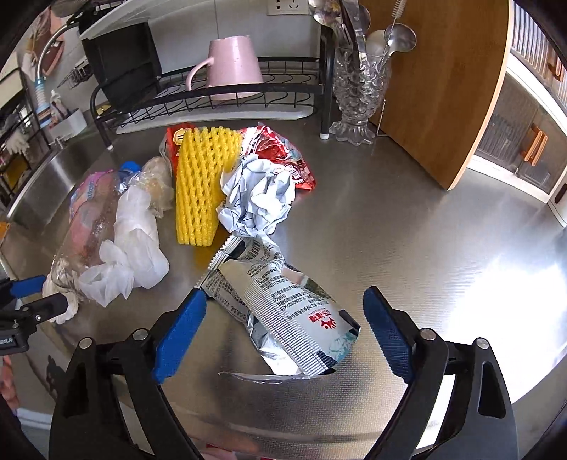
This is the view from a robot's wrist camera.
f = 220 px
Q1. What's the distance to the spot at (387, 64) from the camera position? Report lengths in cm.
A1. 17.1cm

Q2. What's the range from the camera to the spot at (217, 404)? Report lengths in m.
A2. 0.103m

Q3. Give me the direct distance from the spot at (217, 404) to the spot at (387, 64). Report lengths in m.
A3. 0.350m

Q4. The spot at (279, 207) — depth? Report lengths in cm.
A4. 13.4cm

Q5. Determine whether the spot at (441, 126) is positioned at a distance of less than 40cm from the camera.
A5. yes

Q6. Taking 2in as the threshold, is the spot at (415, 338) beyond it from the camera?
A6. yes

